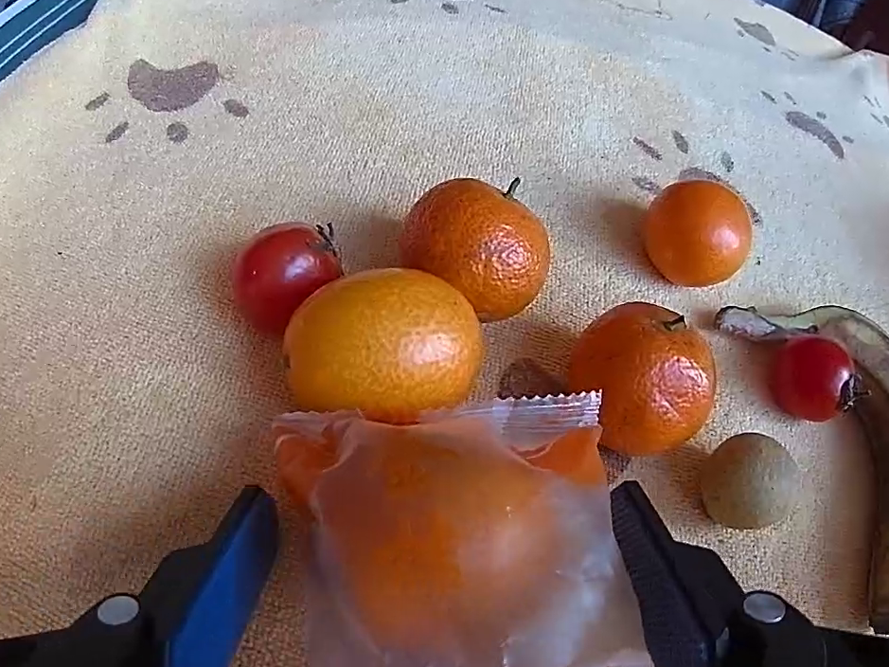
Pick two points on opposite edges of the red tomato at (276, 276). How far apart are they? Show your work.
True size ≈ 3.1 cm
Endpoints: (241, 311), (328, 226)
Apparent size = √((328 - 241)² + (311 - 226)²) = 122 px
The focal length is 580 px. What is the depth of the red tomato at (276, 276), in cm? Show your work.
Depth = focal length · true size / apparent size = 580 · 3.1 / 122 = 14.7 cm
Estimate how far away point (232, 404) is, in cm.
13.7
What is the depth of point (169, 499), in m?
0.119
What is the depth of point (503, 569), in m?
0.082
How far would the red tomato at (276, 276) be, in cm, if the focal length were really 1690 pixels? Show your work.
Depth = focal length · true size / apparent size = 1690 · 3.1 / 122 = 42.9 cm
